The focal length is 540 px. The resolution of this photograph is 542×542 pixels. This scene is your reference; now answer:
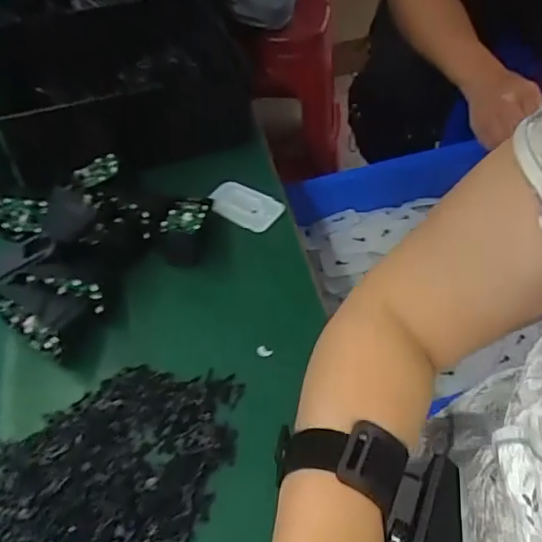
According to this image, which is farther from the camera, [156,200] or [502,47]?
[502,47]

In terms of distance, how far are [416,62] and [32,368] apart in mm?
713

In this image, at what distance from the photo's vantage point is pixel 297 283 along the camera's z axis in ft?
1.466

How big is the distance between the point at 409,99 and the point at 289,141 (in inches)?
31.43

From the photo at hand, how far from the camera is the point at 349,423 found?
1.005 ft

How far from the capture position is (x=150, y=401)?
1.227ft

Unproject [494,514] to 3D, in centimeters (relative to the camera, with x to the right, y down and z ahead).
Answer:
(13.4, 14.6, 32.2)

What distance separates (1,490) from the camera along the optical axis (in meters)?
0.332

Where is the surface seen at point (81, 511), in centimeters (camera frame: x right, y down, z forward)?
(-11.5, 14.6, 32.6)

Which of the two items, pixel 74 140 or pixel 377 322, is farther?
pixel 74 140

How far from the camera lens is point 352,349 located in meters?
0.306

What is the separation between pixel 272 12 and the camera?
1.074 m

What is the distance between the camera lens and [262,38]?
1.119 m

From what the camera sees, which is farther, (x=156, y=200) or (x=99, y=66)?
(x=99, y=66)

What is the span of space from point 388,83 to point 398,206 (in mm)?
211

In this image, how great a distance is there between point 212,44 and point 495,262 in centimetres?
46.7

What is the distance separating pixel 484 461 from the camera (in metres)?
0.345

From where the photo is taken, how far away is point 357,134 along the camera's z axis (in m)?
1.015

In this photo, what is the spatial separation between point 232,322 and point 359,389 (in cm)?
15.3

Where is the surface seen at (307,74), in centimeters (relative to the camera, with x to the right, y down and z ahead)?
(8.9, -48.0, 130.8)

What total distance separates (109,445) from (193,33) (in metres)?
0.431

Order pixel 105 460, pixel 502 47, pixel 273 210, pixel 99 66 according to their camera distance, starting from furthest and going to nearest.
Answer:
pixel 502 47 → pixel 99 66 → pixel 273 210 → pixel 105 460

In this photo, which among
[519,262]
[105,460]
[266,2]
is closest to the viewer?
[519,262]
